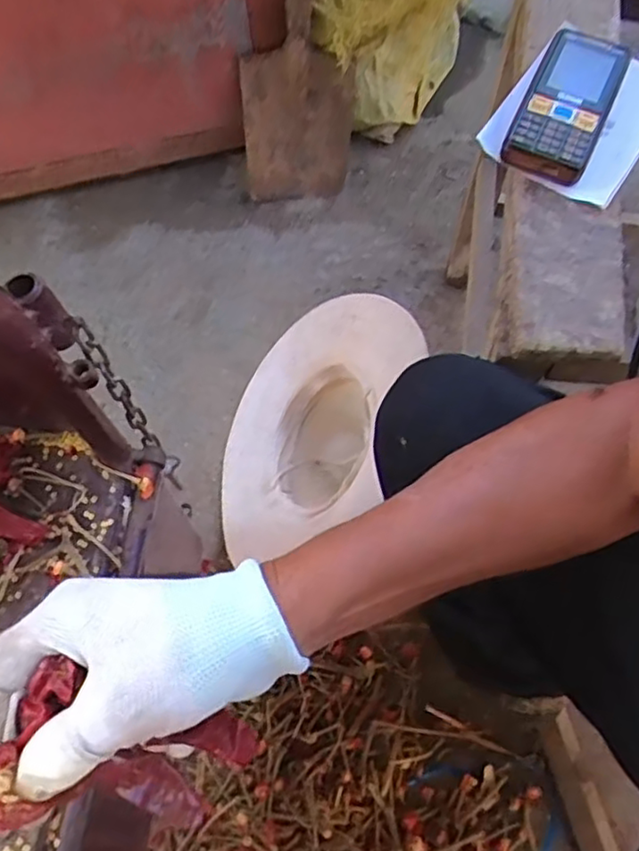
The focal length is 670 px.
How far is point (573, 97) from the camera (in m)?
0.461
